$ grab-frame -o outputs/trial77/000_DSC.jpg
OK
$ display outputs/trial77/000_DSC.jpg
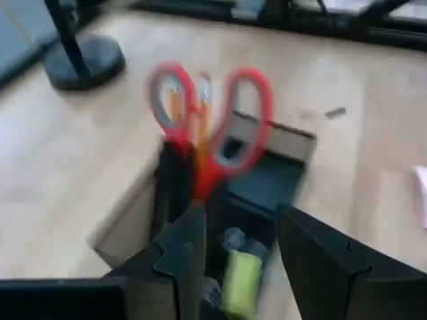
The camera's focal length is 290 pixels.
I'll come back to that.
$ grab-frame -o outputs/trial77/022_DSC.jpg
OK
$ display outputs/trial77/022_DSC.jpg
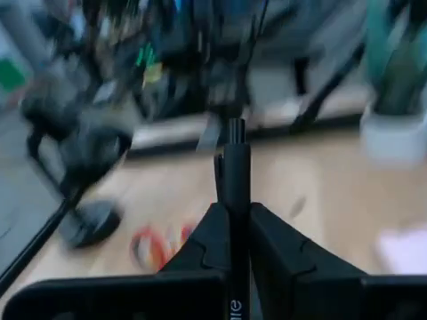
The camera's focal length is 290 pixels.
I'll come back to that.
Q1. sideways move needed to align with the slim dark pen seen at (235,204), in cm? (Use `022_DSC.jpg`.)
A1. 0.2 centimetres to the left

